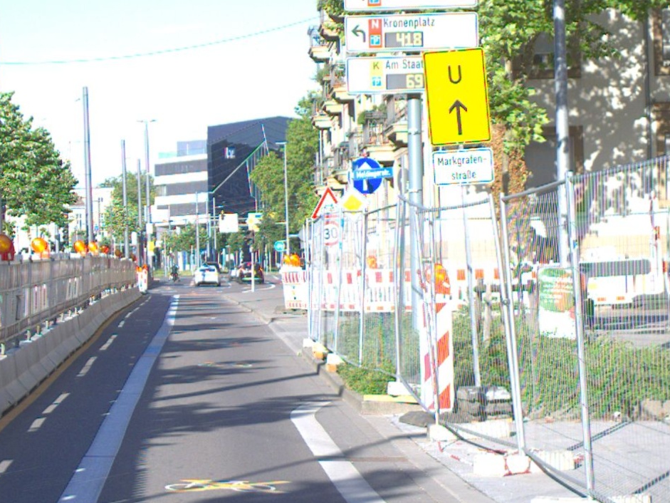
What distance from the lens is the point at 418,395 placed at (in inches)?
973

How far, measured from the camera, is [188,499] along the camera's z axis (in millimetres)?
16592

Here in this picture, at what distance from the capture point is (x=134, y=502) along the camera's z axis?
16.4 m

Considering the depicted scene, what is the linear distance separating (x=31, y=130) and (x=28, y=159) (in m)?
9.59

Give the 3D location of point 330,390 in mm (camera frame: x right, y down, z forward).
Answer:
(-54, 1727, 30517)

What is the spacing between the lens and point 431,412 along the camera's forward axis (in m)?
24.7

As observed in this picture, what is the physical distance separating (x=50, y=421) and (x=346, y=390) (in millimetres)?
6654

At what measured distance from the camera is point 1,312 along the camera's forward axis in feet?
78.9

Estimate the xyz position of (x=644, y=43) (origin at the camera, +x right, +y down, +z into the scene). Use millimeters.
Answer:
(7411, -4934, 59140)

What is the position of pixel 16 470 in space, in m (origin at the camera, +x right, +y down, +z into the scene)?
(-2.50, 1.71, 19.08)

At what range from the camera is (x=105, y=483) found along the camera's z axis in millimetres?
17793

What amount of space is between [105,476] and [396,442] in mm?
4553

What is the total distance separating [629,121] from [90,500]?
143ft

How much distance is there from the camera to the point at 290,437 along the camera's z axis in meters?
22.9

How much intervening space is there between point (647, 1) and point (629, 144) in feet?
25.3

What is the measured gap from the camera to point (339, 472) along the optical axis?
19.1 m

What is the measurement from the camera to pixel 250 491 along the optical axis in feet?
56.8
